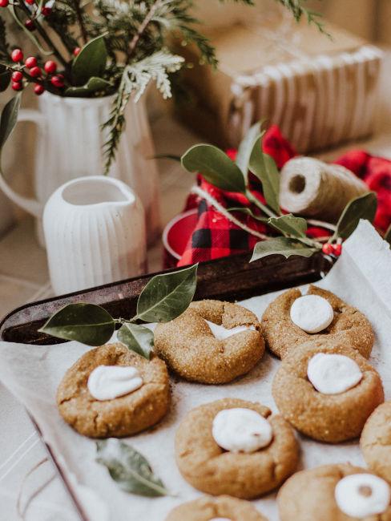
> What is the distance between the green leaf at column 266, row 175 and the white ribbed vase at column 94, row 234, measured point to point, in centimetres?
Approx. 14.7 centimetres.
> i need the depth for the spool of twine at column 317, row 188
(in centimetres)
Approx. 74.9 centimetres.
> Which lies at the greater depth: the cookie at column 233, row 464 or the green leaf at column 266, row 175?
The green leaf.
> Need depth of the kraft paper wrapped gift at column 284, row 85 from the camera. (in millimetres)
Approx. 929 millimetres.
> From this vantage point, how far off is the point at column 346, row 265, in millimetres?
Approx. 703 millimetres.
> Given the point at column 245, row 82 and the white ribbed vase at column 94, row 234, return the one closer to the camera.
The white ribbed vase at column 94, row 234.
